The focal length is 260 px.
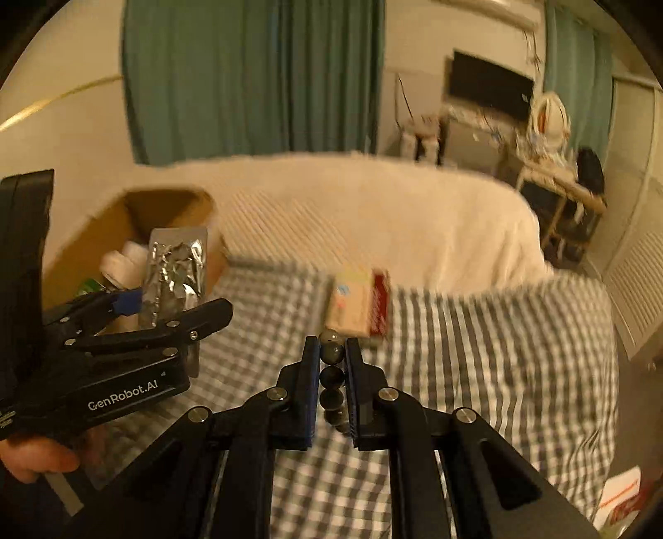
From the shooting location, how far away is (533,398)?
0.187 metres

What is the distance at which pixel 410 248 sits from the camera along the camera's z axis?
40.8 cm

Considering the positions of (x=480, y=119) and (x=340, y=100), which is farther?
(x=340, y=100)

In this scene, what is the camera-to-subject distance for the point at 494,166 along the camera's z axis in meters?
1.470

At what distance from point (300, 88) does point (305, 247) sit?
210.7 cm

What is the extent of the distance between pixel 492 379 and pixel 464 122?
5.842 feet

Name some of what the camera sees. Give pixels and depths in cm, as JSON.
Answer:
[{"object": "dark screen", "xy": [489, 85], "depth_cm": 125.3}, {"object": "grey-and-white checked cloth", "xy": [477, 332], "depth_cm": 28.5}, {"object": "bed we see green curtains", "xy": [253, 75], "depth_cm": 137.7}]

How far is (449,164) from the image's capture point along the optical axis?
1.544 meters

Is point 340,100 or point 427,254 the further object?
point 340,100

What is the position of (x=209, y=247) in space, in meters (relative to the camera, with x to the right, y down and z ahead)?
(-0.164, -0.041, 0.314)

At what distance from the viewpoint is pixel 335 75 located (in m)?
1.631

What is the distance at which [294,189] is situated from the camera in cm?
47.3

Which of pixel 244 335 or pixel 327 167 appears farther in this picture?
pixel 327 167

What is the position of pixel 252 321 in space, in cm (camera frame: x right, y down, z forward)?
(-10.7, 5.9, 33.0)

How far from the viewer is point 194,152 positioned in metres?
1.163

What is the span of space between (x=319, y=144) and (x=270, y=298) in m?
2.147

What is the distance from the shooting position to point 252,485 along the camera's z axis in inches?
1.69

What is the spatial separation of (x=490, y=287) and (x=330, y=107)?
2.107 m
